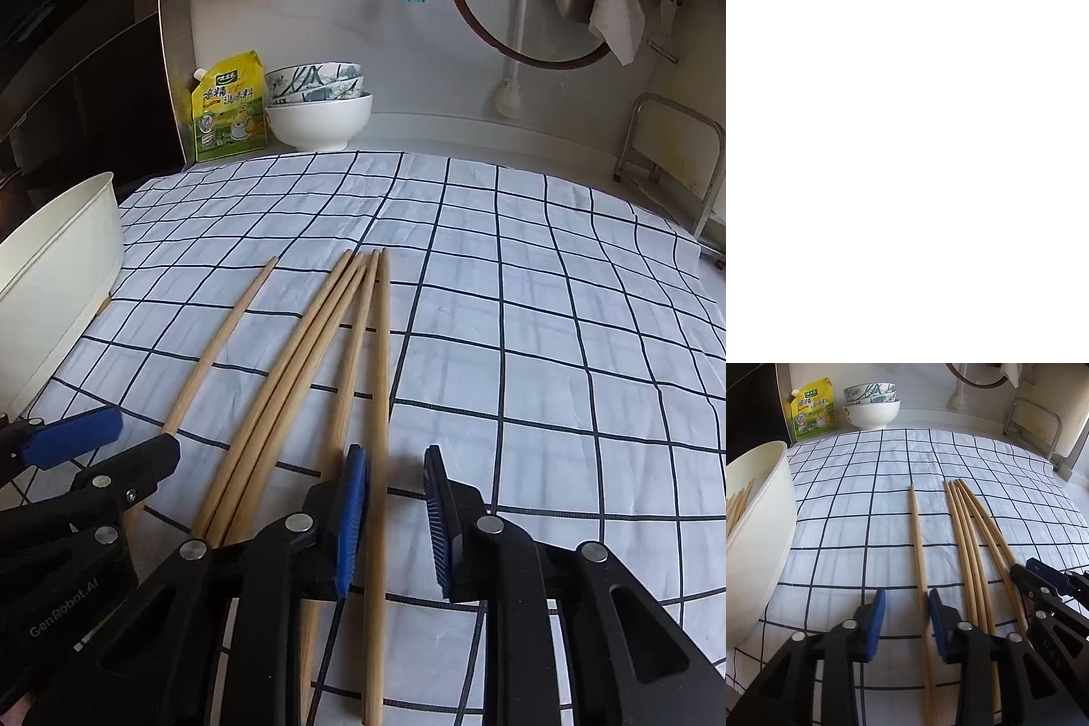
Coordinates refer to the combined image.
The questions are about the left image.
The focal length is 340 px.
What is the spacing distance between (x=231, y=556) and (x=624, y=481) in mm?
148

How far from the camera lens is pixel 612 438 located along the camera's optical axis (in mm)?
121

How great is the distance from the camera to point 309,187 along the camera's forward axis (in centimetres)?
29.0

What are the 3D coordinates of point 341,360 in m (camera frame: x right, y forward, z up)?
(-0.010, 0.158, 0.001)

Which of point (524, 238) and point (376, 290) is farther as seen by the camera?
point (524, 238)

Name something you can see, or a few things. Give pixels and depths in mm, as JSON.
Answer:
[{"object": "yellow seasoning pouch", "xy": [232, 109], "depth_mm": 391}]

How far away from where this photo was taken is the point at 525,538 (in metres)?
0.065

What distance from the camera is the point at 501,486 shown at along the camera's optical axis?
115mm

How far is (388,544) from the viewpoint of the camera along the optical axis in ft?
0.348

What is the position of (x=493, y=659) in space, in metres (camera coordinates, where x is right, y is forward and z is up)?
(0.021, 0.039, -0.050)

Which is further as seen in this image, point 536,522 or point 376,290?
point 376,290

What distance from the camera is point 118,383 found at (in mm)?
160

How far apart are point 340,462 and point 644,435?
0.468 feet

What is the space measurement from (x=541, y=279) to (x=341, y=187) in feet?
0.637

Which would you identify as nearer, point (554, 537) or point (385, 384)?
point (554, 537)

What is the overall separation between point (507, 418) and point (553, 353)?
0.050 m

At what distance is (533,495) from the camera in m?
0.111

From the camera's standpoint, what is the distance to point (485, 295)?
18.2cm
